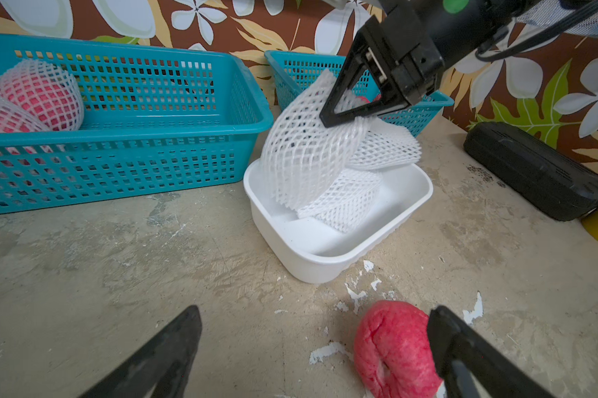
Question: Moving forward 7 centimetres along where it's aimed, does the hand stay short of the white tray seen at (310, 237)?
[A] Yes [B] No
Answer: [A] Yes

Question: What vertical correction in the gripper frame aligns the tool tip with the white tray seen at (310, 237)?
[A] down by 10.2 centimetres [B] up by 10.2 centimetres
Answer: [A] down by 10.2 centimetres

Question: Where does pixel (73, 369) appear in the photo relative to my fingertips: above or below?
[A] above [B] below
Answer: [B] below

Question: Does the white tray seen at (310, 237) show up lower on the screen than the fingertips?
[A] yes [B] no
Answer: [B] no

